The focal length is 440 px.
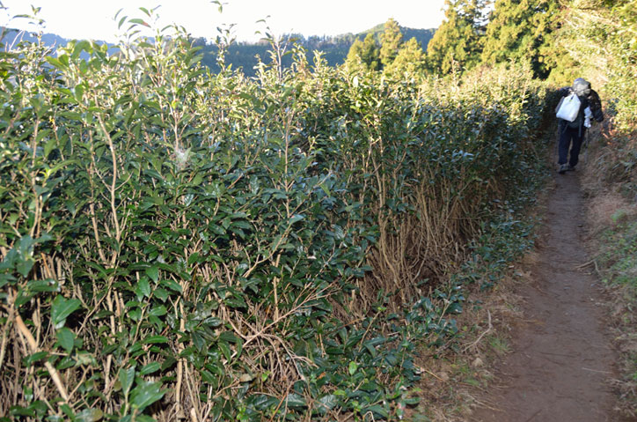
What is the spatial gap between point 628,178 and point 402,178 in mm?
5457

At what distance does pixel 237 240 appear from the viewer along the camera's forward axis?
7.86 ft

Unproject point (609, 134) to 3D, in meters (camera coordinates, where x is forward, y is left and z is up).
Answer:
(9.34, -6.17, 1.62)

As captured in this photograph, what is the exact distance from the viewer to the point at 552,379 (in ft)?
10.3

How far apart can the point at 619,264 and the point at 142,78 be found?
4.88 metres

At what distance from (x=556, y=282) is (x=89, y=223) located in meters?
4.68

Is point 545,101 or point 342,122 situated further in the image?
point 545,101

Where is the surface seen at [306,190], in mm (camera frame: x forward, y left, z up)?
(2246, 61, 103)

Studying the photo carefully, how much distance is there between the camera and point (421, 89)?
4.35 m

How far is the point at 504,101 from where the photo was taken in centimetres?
713

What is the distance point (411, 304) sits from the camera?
12.3 feet

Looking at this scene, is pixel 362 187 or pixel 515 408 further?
pixel 362 187

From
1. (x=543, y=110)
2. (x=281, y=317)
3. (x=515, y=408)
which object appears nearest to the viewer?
(x=281, y=317)

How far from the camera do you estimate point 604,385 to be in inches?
119

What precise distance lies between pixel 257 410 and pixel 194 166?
120cm

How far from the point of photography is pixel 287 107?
104 inches

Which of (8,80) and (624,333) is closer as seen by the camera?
(8,80)

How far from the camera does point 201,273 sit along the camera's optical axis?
221cm

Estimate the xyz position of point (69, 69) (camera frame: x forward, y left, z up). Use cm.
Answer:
(169, 95, 54)

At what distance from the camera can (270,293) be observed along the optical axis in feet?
7.74

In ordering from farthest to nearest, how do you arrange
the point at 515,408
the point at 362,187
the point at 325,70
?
1. the point at 325,70
2. the point at 362,187
3. the point at 515,408

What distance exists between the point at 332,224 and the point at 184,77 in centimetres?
144

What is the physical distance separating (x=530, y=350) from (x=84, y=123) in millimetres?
3494
